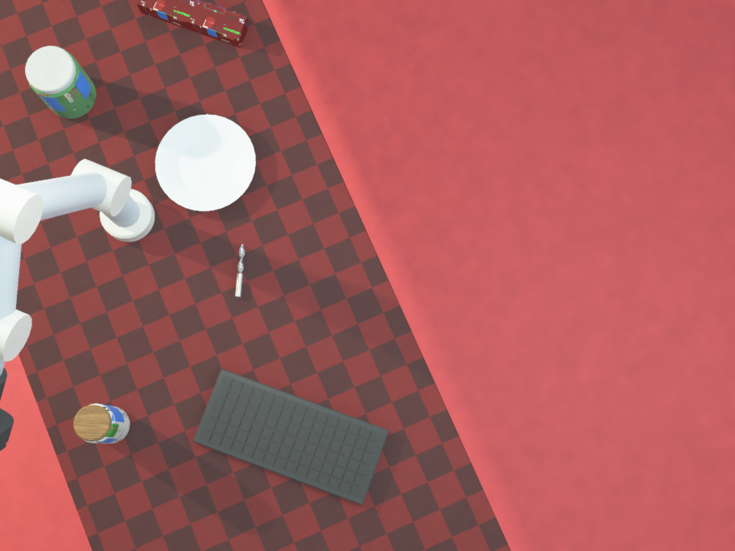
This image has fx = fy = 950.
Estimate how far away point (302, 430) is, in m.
1.581
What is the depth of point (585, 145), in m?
2.466
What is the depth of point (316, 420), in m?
1.587
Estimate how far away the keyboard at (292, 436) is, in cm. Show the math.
True size ≈ 29.9 cm
Edges: (208, 405), (375, 467)
Apparent size = sqrt((375 - 208)^2 + (467 - 405)^2) = 178 px
Distance from the camera = focal length * true size / apparent size = 950 * 29.9 / 178 = 159.6 cm
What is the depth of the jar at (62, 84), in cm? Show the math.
True size ≈ 13.8 cm
Edges: (35, 51), (86, 112)
Apparent size = sqrt((86 - 35)^2 + (112 - 51)^2) = 80 px
Distance from the camera = focal length * true size / apparent size = 950 * 13.8 / 80 = 163.9 cm
